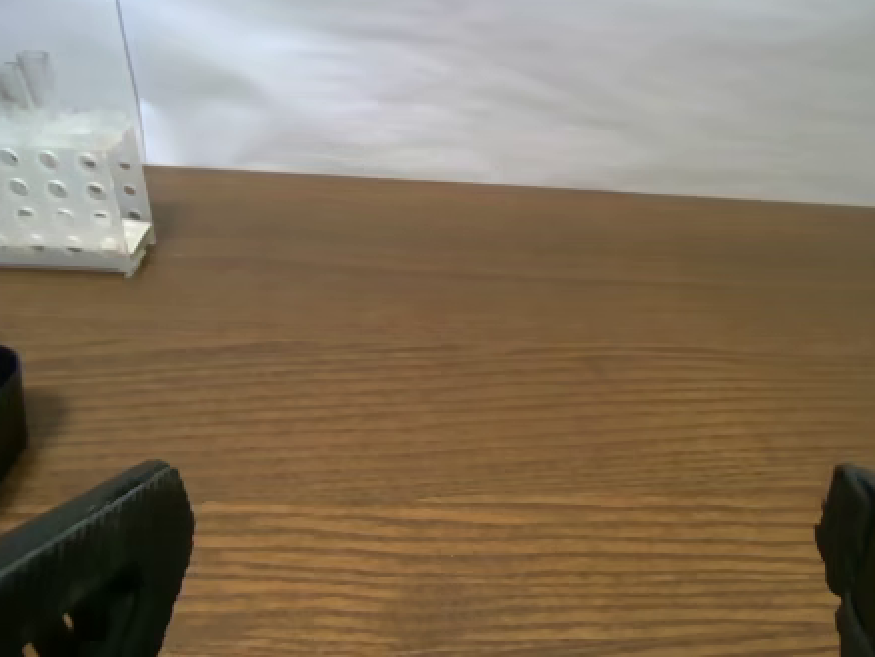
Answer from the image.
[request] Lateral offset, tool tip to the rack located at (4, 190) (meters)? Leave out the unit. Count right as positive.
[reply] -0.306
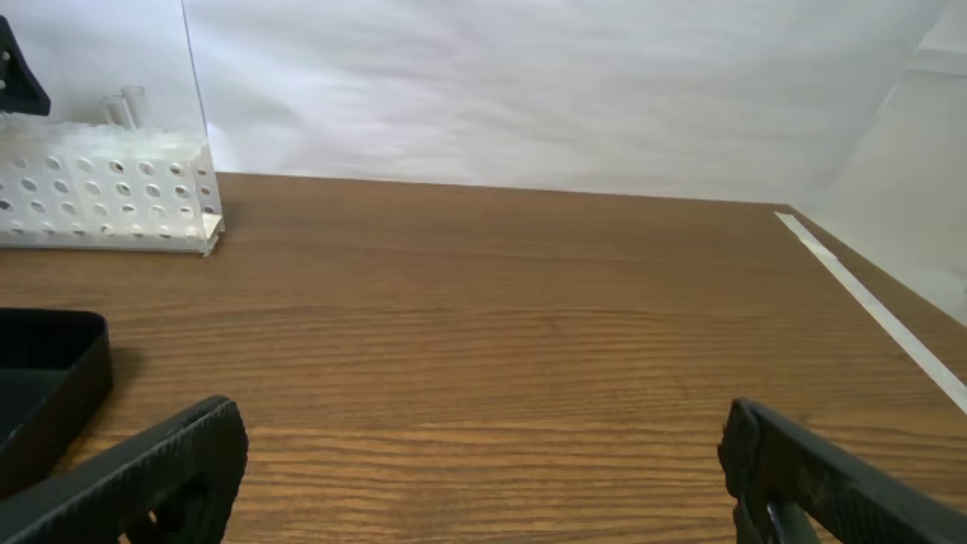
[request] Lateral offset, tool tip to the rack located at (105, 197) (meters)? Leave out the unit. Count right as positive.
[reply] -0.308
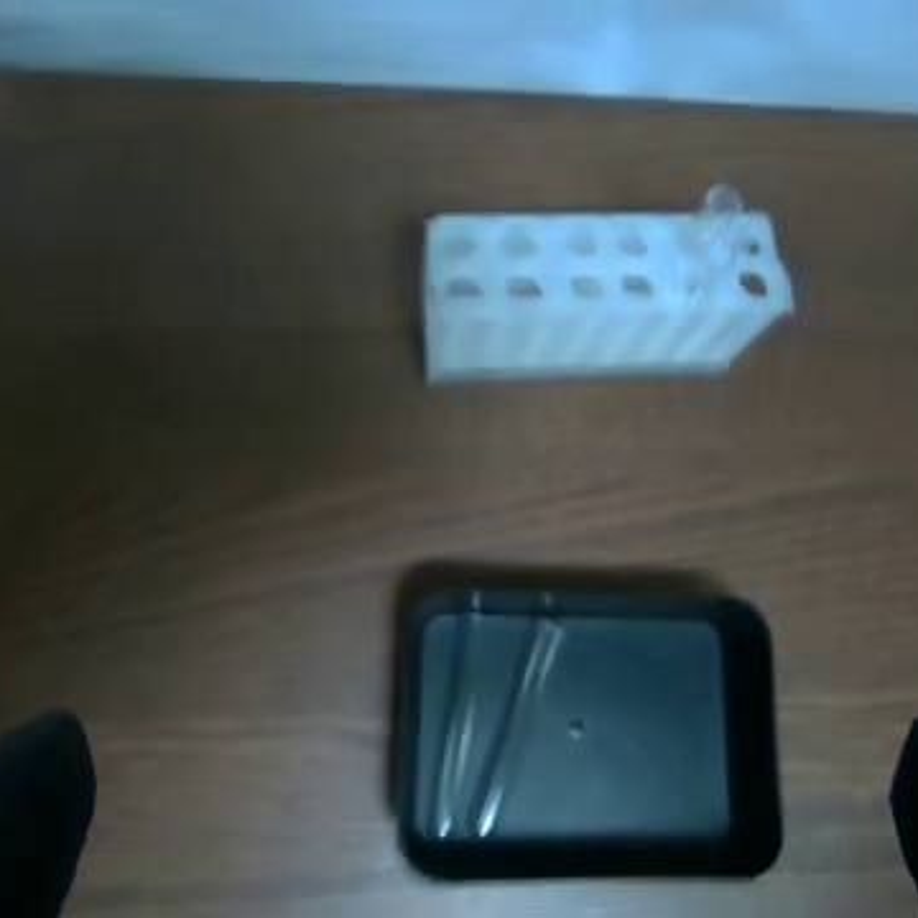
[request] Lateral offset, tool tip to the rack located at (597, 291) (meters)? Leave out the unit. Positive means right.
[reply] +0.033
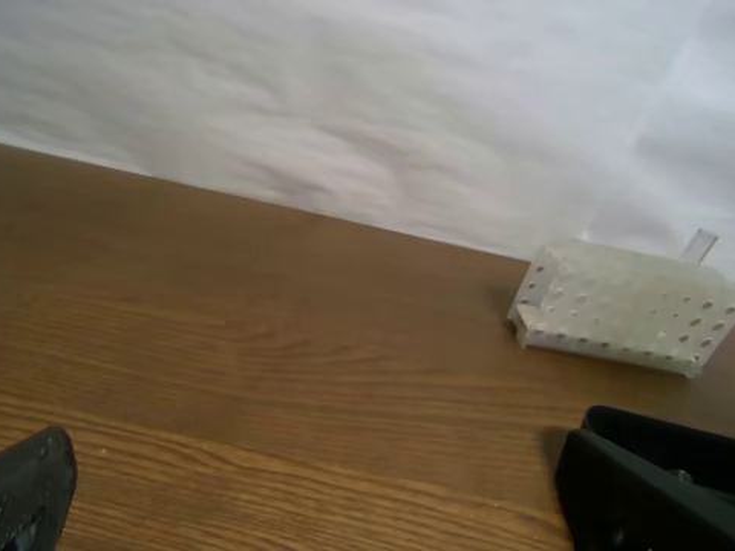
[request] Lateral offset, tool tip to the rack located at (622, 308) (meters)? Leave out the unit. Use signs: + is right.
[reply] +0.258
